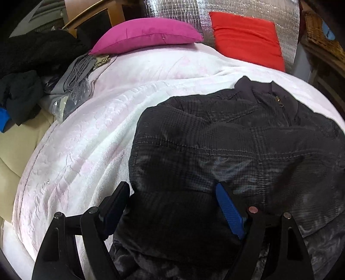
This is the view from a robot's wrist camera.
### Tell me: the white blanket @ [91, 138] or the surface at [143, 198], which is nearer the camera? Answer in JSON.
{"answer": "surface at [143, 198]"}

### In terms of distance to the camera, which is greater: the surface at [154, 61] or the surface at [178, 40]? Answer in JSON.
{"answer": "surface at [154, 61]"}

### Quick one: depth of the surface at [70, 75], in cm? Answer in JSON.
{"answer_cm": 30.6}

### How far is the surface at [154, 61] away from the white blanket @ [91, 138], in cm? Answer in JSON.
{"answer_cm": 30.5}

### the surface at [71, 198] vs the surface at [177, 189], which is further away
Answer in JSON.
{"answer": "surface at [71, 198]"}

